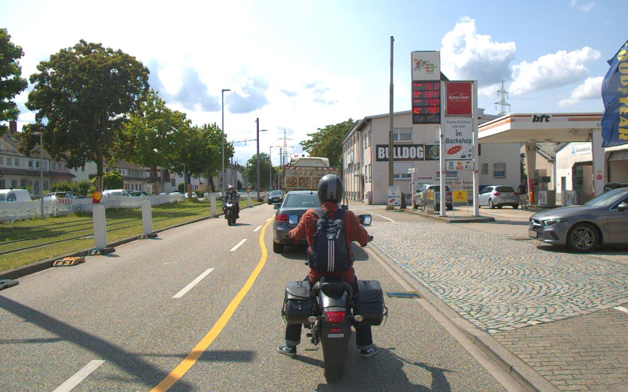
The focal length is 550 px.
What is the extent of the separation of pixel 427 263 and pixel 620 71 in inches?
398

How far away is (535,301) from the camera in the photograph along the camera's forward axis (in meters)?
7.34

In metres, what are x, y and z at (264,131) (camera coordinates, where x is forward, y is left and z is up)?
(69.87, 6.27, 7.78)

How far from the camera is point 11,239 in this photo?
19.1 meters

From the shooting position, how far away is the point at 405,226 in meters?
21.5

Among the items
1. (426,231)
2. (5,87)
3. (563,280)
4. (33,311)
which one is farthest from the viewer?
(5,87)

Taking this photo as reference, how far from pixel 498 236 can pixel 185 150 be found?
59600mm

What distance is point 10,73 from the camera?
25647 mm

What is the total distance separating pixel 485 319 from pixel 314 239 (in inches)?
110

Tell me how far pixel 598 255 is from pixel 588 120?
1955 cm

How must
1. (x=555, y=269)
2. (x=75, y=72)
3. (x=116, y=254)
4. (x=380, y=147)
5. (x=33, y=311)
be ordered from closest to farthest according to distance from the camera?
1. (x=33, y=311)
2. (x=555, y=269)
3. (x=116, y=254)
4. (x=75, y=72)
5. (x=380, y=147)

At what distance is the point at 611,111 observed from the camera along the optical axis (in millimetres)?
16862

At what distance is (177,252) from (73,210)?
81.0ft

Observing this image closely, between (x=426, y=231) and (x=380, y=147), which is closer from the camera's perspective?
(x=426, y=231)

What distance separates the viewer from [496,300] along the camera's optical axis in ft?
24.8

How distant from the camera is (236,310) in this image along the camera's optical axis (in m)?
7.19

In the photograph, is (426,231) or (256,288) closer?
(256,288)

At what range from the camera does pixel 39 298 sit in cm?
837

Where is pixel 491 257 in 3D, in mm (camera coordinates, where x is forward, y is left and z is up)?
(11491, -3688, -1226)

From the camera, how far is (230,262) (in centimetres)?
1174

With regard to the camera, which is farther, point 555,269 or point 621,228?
point 621,228

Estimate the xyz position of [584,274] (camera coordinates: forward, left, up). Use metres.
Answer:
(9.18, -4.50, -1.24)

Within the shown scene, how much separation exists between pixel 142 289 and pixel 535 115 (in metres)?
24.7
